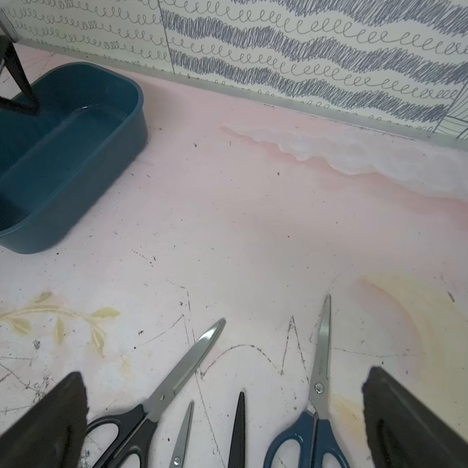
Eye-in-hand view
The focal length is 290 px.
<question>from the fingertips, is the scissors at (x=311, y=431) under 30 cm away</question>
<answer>Yes</answer>
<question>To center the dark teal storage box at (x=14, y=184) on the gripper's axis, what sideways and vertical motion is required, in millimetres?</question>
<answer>Left by 288 mm, then down by 54 mm</answer>
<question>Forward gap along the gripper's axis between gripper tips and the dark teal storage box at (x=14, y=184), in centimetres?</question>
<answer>31.6 cm</answer>
